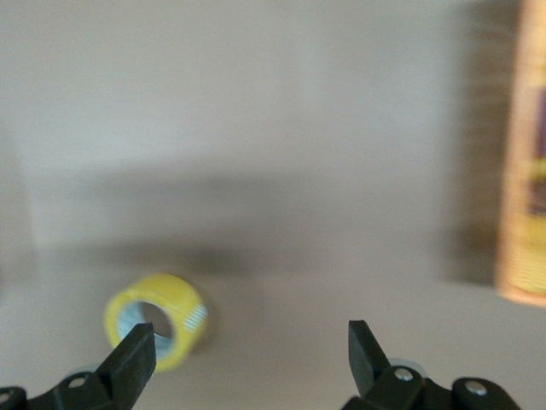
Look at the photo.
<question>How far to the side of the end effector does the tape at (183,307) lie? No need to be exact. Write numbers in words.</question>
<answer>left eighty-seven millimetres</answer>
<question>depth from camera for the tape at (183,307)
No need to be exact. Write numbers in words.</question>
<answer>three hundred fifty-nine millimetres</answer>
